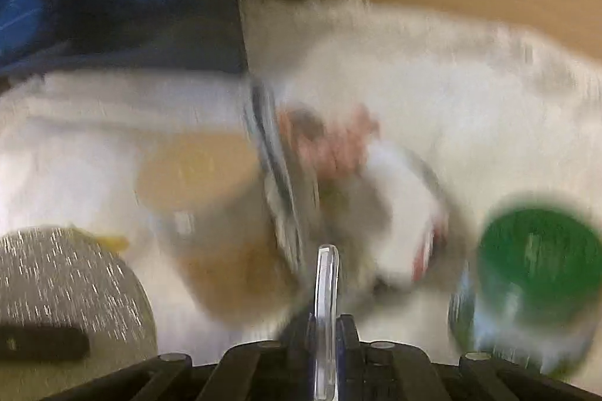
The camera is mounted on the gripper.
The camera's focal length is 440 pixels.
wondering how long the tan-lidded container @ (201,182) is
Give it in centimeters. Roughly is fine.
12 cm
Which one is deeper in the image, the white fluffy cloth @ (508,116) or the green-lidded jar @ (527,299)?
The white fluffy cloth
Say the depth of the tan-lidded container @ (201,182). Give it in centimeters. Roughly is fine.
22 cm
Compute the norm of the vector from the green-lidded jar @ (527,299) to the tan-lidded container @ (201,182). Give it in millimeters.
170 mm
